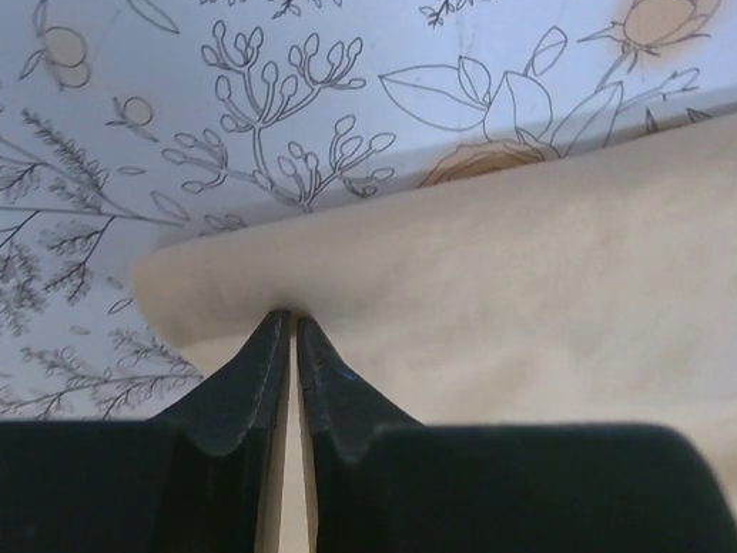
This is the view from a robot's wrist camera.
Operator: Is the t-shirt at 536,271 to the gripper's left or to its right?
Robot: right
Operator: Determine the axial distance between the fingertips and the t-shirt at 536,271. Measure in cm.
Robot: 0.6 cm
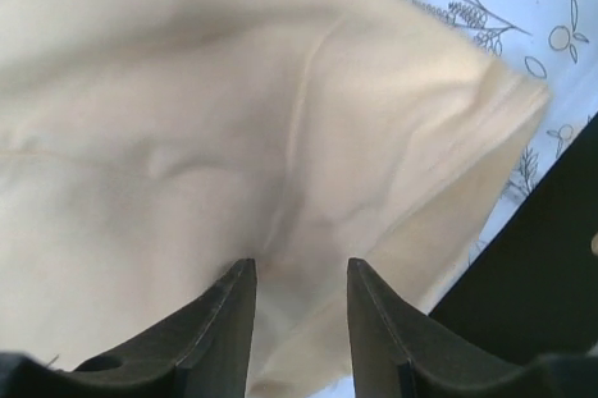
Operator: Is the t-shirt at 88,85 to the gripper's left or to its right?
Robot: left
Operator: Determine the axial distance between the fingertips and the t-shirt at 88,85. Measure in cm.
Robot: 3.1 cm
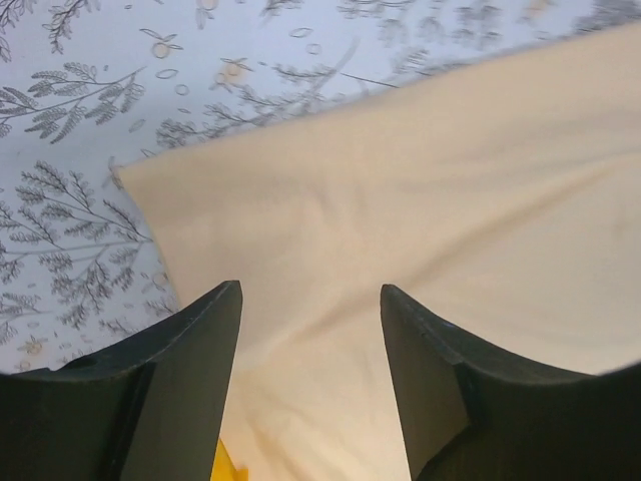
Operator: Is the cream cloth at 451,180 to the gripper's left or to its right?
Robot: right
Operator: Determine the axial distance between the fingertips and the cream cloth at 451,180. Measure in cm.
Robot: 11.5 cm
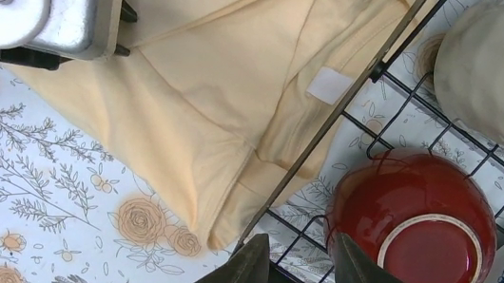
Operator: Is the white label at 330,85 to the gripper's left or to its right?
Robot: right
Operator: Determine the axial distance between the fingertips and the rack at 380,57. Measure in cm.
Robot: 10.7 cm
